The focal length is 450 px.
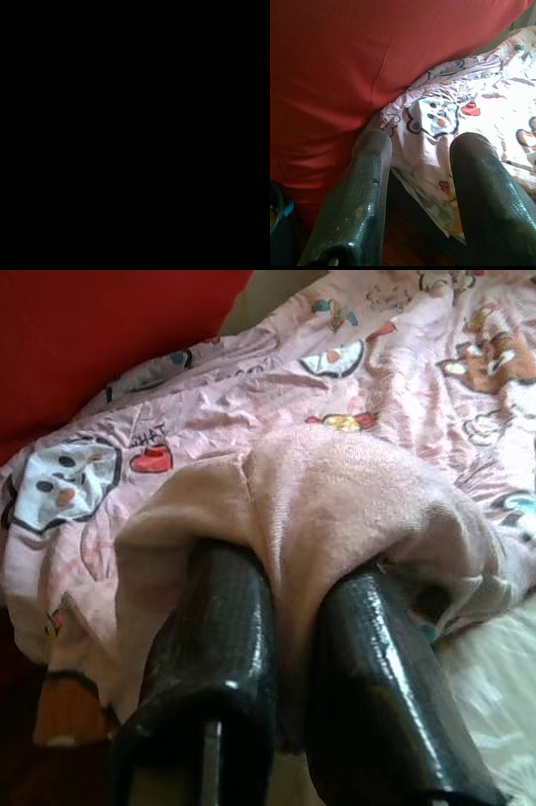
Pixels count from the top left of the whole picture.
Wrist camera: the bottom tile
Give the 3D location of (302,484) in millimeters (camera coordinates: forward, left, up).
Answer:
(79, -6, 9)

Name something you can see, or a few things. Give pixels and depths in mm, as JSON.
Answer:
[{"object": "pink blanket", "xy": [367, 417], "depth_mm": 691}]

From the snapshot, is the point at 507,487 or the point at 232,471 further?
the point at 507,487

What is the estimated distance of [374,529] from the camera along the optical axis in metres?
0.07

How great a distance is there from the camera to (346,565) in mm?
65

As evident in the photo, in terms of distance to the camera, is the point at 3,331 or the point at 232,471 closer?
the point at 232,471

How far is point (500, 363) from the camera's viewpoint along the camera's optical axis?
77.8 cm

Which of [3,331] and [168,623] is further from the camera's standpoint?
[3,331]

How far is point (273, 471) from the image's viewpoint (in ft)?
0.27

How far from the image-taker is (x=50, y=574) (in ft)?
1.64

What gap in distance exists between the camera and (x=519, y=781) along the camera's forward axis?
1.103ft

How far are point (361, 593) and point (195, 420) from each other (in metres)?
0.67

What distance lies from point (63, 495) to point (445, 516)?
58.2 centimetres

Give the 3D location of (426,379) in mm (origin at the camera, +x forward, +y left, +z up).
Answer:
(767, -272, 271)

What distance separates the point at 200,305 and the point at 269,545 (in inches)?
32.55

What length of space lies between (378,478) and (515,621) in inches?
16.72

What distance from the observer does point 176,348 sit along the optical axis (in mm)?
857

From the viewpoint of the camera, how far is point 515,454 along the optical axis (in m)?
0.57
